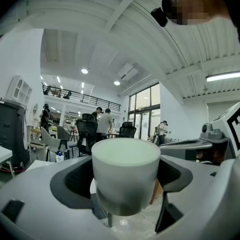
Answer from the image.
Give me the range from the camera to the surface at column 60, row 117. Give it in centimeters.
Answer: It's roughly 483.5 cm from the lens.
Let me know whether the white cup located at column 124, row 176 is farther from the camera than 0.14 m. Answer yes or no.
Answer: no
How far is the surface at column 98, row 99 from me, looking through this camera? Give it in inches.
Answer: It's roughly 246.9 in from the lens.
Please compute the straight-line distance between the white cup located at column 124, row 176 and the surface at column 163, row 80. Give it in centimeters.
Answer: ~232.6 cm
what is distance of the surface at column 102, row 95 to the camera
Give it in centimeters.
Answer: The surface at column 102, row 95 sits about 659.3 cm away.
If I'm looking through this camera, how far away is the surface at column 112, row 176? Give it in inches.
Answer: Its depth is about 2.8 in.
